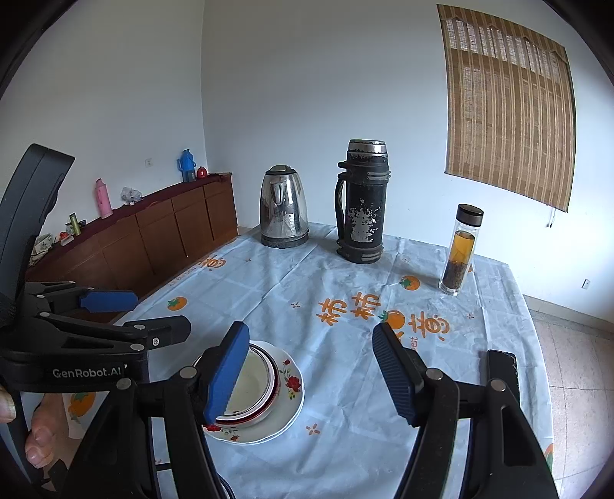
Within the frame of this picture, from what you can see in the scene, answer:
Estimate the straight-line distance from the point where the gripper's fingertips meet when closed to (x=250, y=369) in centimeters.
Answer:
22.1

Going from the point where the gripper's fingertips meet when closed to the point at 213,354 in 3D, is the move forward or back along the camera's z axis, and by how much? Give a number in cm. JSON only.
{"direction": "back", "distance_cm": 3.7}

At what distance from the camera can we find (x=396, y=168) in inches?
64.93

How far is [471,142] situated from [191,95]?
290.6 cm

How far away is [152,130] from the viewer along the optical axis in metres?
1.773

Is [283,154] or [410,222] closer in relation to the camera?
[410,222]

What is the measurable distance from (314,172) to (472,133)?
4.575 ft

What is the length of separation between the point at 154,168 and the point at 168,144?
1.051 feet

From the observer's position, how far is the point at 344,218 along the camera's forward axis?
66.9cm

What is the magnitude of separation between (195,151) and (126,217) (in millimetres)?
1319

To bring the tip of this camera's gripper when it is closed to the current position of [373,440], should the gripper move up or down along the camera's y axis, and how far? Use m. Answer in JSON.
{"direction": "down", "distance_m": 0.208}

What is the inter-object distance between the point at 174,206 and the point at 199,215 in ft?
1.079

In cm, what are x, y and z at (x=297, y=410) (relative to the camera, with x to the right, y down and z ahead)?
(-1.5, 19.0, 26.3)

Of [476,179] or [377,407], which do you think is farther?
[476,179]

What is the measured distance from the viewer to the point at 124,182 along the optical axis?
1710mm

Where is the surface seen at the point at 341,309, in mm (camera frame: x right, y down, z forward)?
(68, 96, 492)

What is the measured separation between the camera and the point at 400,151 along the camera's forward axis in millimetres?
1564

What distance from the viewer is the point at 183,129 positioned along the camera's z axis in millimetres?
2104

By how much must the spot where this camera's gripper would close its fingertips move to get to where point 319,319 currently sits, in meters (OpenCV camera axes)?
(0.019, 0.076, 0.339)

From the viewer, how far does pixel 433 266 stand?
24.70 inches

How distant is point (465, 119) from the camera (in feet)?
3.916

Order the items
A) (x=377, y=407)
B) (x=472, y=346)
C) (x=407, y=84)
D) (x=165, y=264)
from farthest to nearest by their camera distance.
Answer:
(x=165, y=264) → (x=407, y=84) → (x=472, y=346) → (x=377, y=407)

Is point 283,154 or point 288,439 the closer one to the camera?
point 288,439

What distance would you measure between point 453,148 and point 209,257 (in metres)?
1.749

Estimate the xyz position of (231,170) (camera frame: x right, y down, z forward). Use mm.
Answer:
(-884, -1070, 2437)

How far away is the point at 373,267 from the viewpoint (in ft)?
2.070

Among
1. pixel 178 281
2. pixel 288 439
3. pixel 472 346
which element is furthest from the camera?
pixel 178 281
